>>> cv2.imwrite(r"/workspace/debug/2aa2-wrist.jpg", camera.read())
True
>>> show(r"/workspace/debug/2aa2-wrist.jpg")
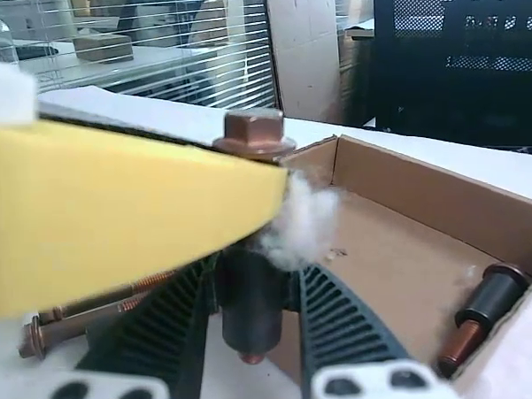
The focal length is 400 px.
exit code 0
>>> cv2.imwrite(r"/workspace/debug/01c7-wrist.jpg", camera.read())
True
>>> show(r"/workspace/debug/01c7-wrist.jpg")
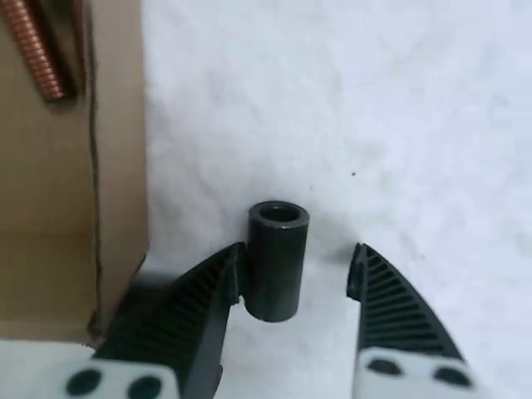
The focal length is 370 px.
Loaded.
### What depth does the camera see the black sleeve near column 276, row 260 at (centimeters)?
11.2

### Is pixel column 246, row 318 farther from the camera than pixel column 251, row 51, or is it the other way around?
pixel column 246, row 318

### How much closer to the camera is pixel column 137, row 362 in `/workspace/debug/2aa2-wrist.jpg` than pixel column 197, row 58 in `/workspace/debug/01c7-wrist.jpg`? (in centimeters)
2.5

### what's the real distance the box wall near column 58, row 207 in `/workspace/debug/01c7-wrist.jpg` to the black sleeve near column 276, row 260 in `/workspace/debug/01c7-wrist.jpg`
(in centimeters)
7.5

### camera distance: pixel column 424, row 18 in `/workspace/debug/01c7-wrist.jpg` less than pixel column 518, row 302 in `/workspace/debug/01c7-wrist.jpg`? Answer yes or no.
yes

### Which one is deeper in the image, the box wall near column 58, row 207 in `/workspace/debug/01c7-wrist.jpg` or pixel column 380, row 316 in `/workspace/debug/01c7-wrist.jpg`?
box wall near column 58, row 207 in `/workspace/debug/01c7-wrist.jpg`

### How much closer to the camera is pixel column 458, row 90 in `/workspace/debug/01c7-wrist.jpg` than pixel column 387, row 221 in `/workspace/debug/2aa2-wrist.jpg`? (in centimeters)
16.6

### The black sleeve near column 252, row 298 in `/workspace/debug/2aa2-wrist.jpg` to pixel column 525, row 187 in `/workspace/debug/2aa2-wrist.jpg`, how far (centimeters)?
29.2

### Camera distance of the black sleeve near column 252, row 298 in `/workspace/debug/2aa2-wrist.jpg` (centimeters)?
11.1

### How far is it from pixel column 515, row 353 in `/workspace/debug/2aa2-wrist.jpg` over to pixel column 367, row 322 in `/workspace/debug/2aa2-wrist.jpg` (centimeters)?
13.4

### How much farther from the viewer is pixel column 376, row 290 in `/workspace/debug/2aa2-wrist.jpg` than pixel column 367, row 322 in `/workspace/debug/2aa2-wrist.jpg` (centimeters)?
12.6

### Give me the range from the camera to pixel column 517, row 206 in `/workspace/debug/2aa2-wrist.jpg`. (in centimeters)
21.8

